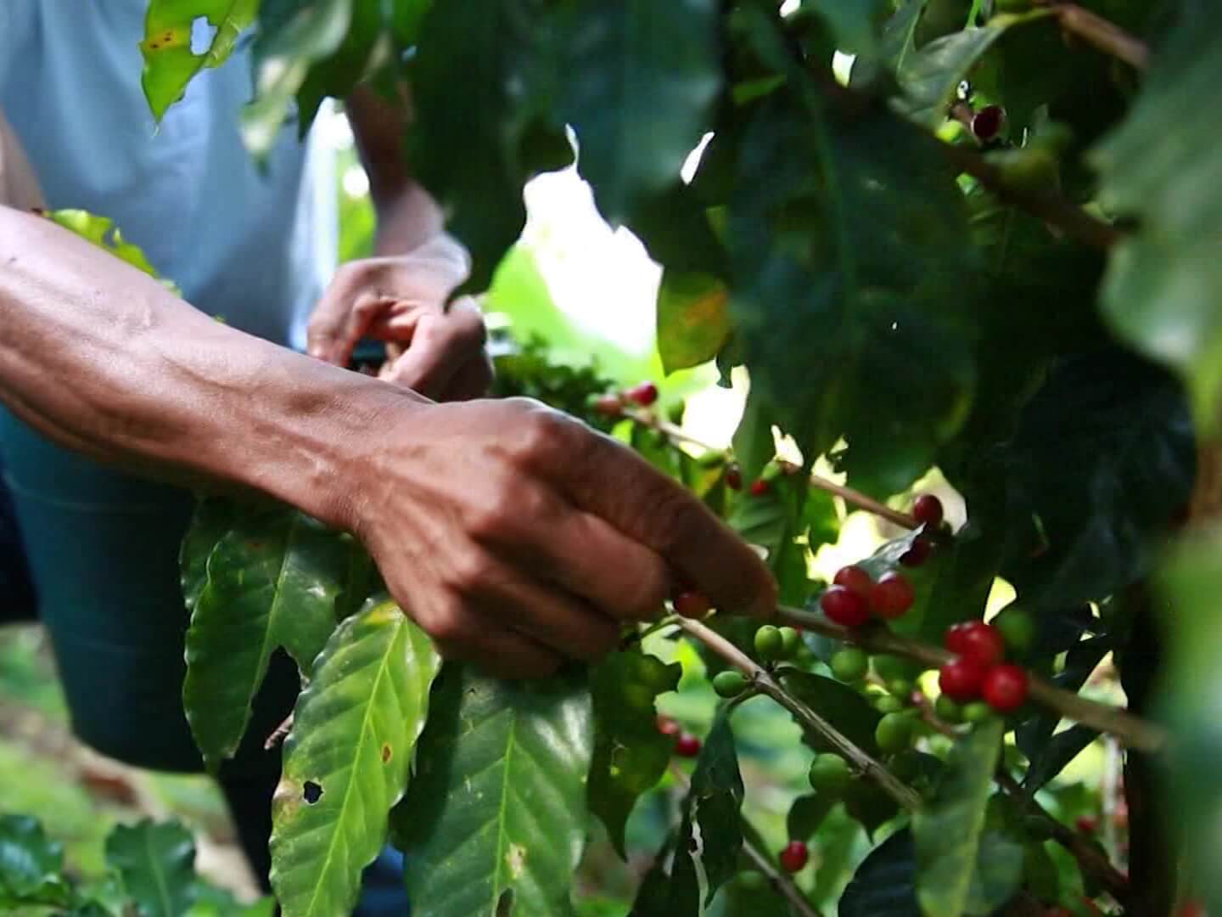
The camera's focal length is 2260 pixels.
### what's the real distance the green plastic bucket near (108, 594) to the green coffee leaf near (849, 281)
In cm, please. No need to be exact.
76 cm

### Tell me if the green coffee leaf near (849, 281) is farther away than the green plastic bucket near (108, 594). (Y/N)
N

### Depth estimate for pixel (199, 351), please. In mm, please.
989 mm

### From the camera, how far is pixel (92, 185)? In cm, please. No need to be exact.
148 cm

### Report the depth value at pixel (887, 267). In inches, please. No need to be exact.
30 in

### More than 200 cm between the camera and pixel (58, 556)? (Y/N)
N

